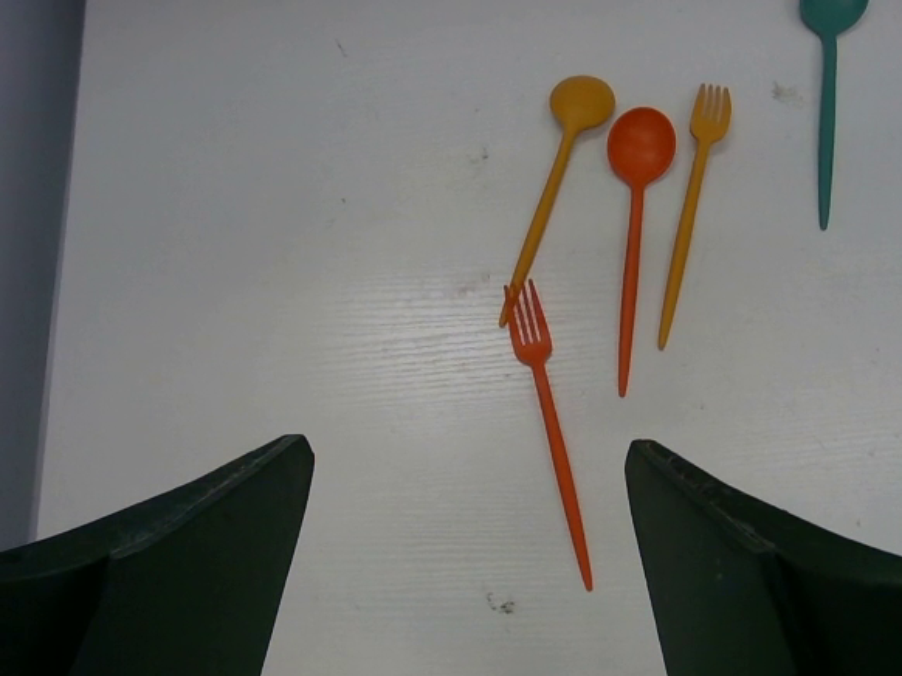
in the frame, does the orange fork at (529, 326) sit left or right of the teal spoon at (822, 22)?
left
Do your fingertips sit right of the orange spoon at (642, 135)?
No
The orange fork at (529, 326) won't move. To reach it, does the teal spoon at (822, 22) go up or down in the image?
down
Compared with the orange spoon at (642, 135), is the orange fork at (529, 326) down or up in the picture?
down
